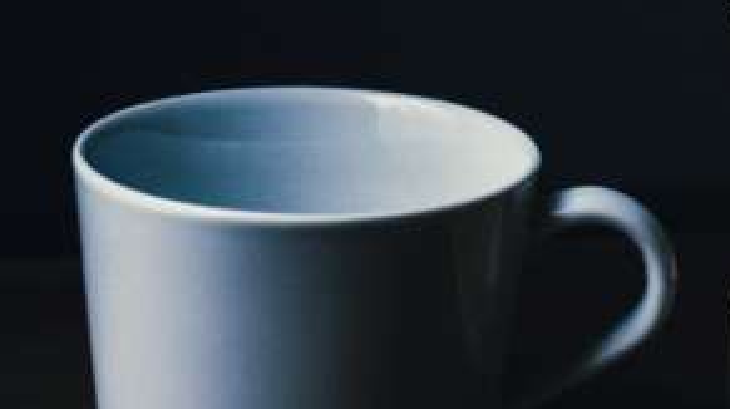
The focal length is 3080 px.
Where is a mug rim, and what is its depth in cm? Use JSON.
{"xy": [287, 214], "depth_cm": 60.2}
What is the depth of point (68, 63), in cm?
79.0
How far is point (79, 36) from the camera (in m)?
0.789
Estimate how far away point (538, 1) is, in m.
0.824
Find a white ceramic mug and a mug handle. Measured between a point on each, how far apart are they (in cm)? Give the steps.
White ceramic mug: pixel (314, 314), depth ≈ 55.5 cm
Mug handle: pixel (630, 319), depth ≈ 61.6 cm
Gap in the image plane ≈ 5.8 cm
Depth gap = 61.6 − 55.5 = 6.1 cm
Straight-line distance = √(gap in the image plane² + depth gap²) = √(5.8² + 6.1²) = 8.4 cm
